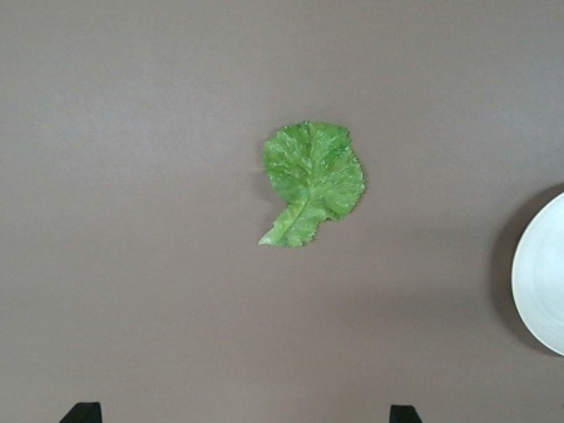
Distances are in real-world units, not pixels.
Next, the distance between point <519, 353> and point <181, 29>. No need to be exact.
Just about 59 cm.
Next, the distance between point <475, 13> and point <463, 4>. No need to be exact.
Just about 2 cm.
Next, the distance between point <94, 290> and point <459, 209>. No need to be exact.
Just about 48 cm.
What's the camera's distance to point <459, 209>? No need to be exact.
The depth is 60 cm.
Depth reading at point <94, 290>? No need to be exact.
63 cm, roughly.
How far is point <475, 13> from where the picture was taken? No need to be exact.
Estimated at 58 cm.
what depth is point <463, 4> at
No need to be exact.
About 58 cm from the camera.
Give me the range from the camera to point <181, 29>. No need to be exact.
It's about 60 cm away.
